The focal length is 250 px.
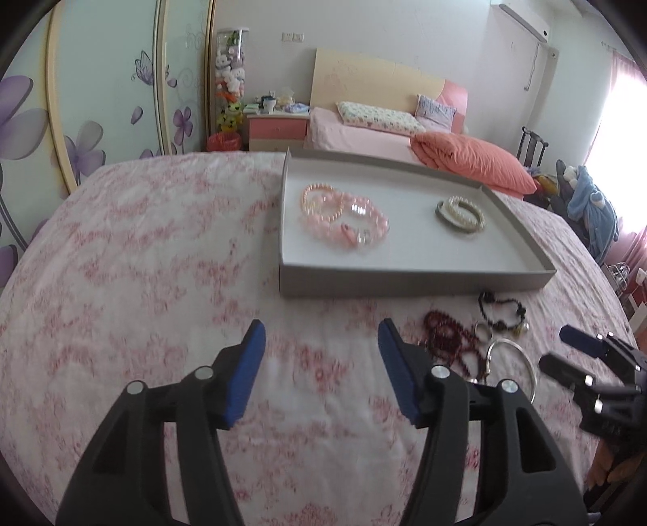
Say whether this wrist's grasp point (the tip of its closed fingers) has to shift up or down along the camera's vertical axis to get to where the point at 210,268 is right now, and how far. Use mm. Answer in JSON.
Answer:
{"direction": "up", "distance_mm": 31}

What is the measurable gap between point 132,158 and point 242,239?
3.754 feet

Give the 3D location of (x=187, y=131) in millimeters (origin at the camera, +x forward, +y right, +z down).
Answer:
(1394, -961, -944)

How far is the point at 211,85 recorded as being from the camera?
1.481 m

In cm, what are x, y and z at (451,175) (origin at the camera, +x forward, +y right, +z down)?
(33.5, 20.2, -13.8)

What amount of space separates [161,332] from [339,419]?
0.130m

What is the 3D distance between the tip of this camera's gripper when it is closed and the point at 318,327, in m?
0.037

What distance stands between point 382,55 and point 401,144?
989 millimetres

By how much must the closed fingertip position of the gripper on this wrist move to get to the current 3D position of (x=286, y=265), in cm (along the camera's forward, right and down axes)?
(2.4, -2.2, -3.4)

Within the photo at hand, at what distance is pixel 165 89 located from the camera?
0.910 metres

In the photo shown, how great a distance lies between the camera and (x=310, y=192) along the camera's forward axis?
27.8cm

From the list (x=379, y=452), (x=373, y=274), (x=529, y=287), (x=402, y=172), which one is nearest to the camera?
(x=379, y=452)

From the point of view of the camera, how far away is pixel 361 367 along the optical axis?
0.149m

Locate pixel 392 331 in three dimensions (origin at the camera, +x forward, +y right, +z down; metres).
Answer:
(0.102, 0.030, 0.029)

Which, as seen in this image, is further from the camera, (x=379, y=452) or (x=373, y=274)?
(x=373, y=274)

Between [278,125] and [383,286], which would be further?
[278,125]

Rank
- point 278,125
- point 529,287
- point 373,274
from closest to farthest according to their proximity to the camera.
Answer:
point 373,274, point 529,287, point 278,125

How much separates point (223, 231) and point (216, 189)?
0.083 metres

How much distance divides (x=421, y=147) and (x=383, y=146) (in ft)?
0.807

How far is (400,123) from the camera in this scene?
60.59 inches

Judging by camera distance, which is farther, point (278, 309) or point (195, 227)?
point (195, 227)

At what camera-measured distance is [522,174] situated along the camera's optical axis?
1.021 meters

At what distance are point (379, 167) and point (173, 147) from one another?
148.0cm

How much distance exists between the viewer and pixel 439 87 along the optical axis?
165.1 cm

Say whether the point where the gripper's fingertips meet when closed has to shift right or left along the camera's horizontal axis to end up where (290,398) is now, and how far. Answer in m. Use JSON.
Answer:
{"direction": "left", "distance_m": 0.018}

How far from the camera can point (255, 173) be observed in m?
0.306

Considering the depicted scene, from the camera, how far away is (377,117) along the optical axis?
1532 mm
